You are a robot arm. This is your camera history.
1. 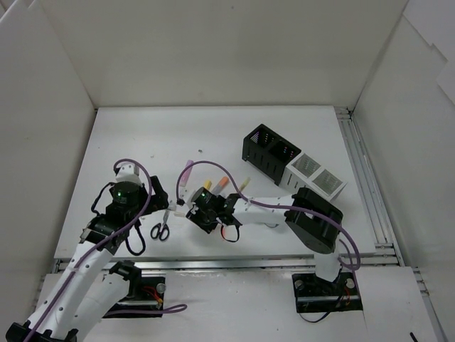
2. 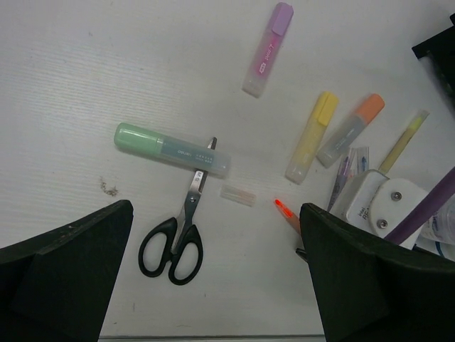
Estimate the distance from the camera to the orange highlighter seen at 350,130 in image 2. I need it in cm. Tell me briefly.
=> About 33.9 cm from the camera.
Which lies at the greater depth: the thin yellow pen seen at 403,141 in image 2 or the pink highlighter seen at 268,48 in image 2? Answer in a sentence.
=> It would be the thin yellow pen.
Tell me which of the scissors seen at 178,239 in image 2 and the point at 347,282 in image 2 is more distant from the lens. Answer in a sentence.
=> The scissors seen at 178,239 in image 2 is further away.
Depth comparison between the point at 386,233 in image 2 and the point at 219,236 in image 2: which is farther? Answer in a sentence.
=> The point at 219,236 in image 2 sits farther back.
